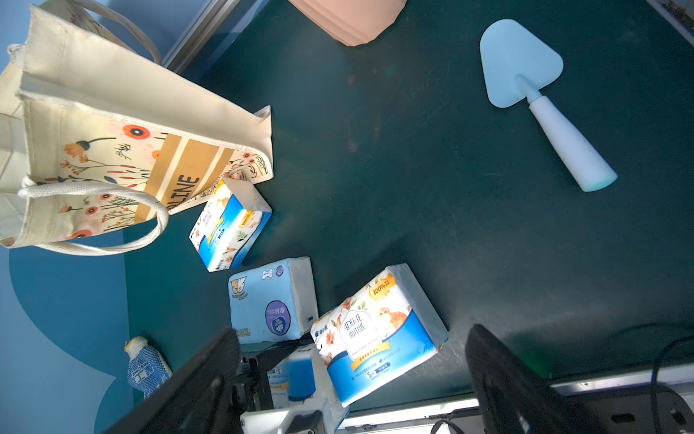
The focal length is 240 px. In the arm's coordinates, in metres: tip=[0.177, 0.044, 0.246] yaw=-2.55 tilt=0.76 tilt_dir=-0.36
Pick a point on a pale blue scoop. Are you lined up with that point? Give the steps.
Pale blue scoop: pixel (525, 75)
Where the gripper would land if it went straight down: (441, 274)
Error right in the picture ≈ 0.099 m
Error up in the picture ≈ 0.210 m
Picture right, in the arm's axes = (cos(yaw), sin(yaw)) = (cos(-2.55), sin(-2.55)) = (-0.830, -0.558)
Picture up, in the arm's axes = (-sin(yaw), cos(yaw)) = (0.558, -0.830)
Move = error right · picture right + error up · picture up = 0.099 · (-0.830, -0.558) + 0.210 · (0.558, -0.830) = (0.035, -0.230) m
Goal = tip + move = (0.177, 0.044) + (0.035, -0.230) = (0.212, -0.186) m
Distance to move = √(0.035² + (-0.230)²) = 0.233 m
Lined up (within 0.02 m)? 0.233 ≥ 0.02, so no
